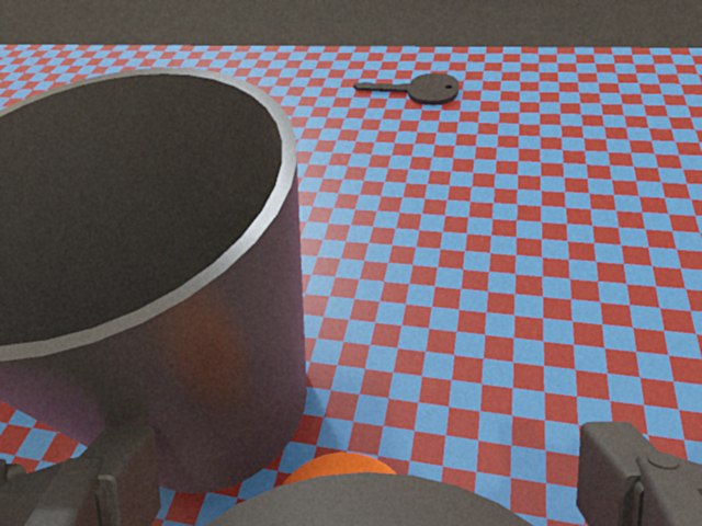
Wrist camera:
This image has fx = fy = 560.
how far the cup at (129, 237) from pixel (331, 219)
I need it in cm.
~9.2 cm.
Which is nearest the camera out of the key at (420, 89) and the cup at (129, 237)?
The cup.
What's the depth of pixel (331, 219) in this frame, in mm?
~242 mm.
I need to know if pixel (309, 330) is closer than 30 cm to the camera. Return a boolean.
True
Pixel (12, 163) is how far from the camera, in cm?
~14.4 cm.
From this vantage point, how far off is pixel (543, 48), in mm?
~319 mm.
